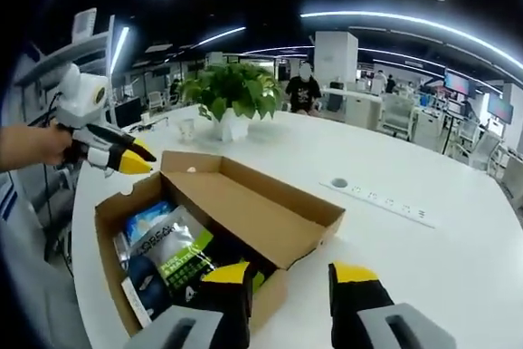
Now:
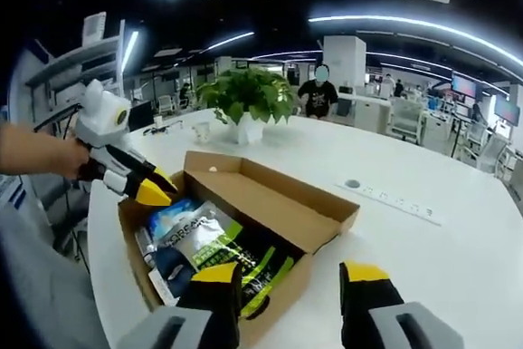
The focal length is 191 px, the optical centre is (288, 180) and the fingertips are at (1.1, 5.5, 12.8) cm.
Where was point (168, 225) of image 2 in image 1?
[145, 229]
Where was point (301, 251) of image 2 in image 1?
[274, 266]
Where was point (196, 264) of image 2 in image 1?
[165, 275]
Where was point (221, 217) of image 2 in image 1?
[192, 224]
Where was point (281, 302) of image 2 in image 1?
[259, 316]
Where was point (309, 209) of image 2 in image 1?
[292, 213]
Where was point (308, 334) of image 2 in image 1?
[288, 345]
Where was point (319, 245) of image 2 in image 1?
[293, 260]
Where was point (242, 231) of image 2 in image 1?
[212, 240]
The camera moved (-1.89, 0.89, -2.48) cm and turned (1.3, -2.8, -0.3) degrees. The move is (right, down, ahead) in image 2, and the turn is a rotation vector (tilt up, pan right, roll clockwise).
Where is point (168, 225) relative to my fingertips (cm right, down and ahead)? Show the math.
Match in image 1: (145, 229)
Lens distortion: too large to triangulate
Estimated depth ≈ 28.0 cm
Right of the camera ≈ -20.9 cm
Down from the camera ≈ 7.7 cm
Offset = (right, down, depth) - fingertips = (-20.9, 7.7, 28.0) - (1.1, 5.5, 12.8) = (-22.0, 2.2, 15.2) cm
Would closing now pinch that exact spot? no
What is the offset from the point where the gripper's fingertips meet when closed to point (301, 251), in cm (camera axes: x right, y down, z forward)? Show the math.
Match in image 1: (274, 266)
Lens distortion: too large to triangulate
Estimated depth ≈ 18.3 cm
Right of the camera ≈ 1.3 cm
Down from the camera ≈ 7.1 cm
Offset = (right, down, depth) - fingertips = (1.3, 7.1, 18.3) - (1.1, 5.5, 12.8) = (0.2, 1.6, 5.5) cm
Would closing now pinch that exact spot? no
